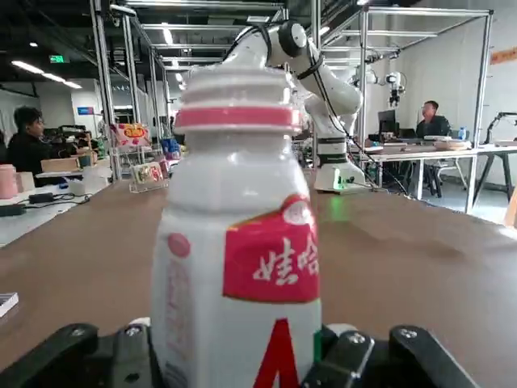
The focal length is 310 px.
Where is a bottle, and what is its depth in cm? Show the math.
Position in the image: (236, 311)
Opposite edges: (159, 226), (314, 226)
Size in the image = 314 − 159 = 155 px
Actual size ≈ 4.6 cm
Depth = focal length × actual size ÷ size in the image = 310 × 4.6 ÷ 155 = 9.2 cm
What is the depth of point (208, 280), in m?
0.084
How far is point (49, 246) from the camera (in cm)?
73.2
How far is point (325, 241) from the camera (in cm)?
70.1
